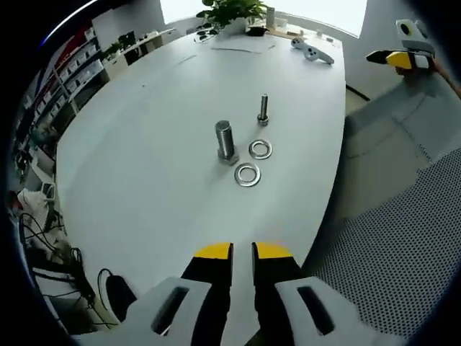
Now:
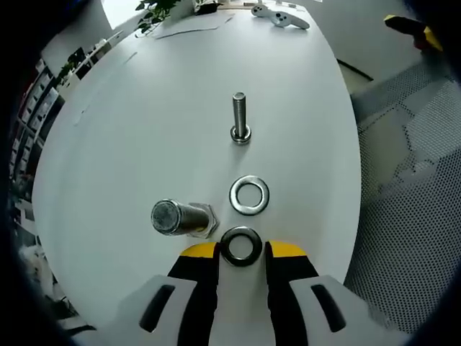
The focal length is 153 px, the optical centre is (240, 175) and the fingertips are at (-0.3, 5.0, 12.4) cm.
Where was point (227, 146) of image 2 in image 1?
[254, 125]
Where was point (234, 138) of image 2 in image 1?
[259, 120]
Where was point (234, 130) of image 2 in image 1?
[259, 116]
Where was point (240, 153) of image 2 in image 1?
[260, 129]
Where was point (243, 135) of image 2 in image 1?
[264, 118]
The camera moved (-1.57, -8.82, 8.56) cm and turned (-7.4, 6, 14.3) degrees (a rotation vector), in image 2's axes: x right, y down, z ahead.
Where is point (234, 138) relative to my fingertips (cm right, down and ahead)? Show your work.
Same point in image 1: (259, 120)
Lens distortion: too large to triangulate
Depth ~ 14.4 cm
Right of the camera = (x - centre x) * depth / focal length = (234 - 240) * 14.4 / 153 = -0.6 cm
Down from the camera = (y - centre y) * depth / focal length = (138 - 175) * 14.4 / 153 = -3.5 cm
From the fingertips = (right, down, depth) - fingertips = (-0.6, -3.5, 14.4) - (-0.3, 5.0, 12.4) = (-0.3, -8.5, 2.0) cm
Would closing now pinch that exact spot? no
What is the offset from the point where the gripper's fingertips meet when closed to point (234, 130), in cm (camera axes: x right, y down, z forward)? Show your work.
Same point in image 1: (259, 116)
Lens distortion: too large to triangulate
Depth ~ 14.4 cm
Right of the camera = (x - centre x) * depth / focal length = (234 - 240) * 14.4 / 153 = -0.6 cm
Down from the camera = (y - centre y) * depth / focal length = (130 - 175) * 14.4 / 153 = -4.2 cm
From the fingertips = (right, down, depth) - fingertips = (-0.6, -4.2, 14.4) - (-0.3, 5.0, 12.4) = (-0.3, -9.2, 2.0) cm
Would closing now pinch that exact spot? no
